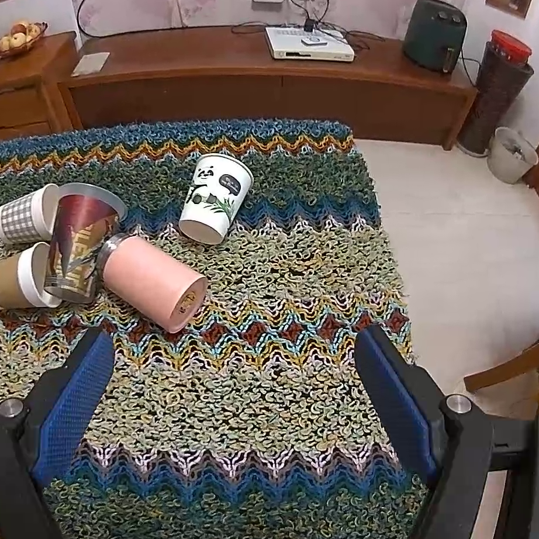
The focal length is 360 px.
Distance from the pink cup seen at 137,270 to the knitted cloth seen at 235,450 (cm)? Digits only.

19.3

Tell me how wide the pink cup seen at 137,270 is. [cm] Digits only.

6.0

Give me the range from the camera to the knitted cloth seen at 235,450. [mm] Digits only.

291

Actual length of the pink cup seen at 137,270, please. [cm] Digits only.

11.5

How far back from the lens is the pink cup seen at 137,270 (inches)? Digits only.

13.1

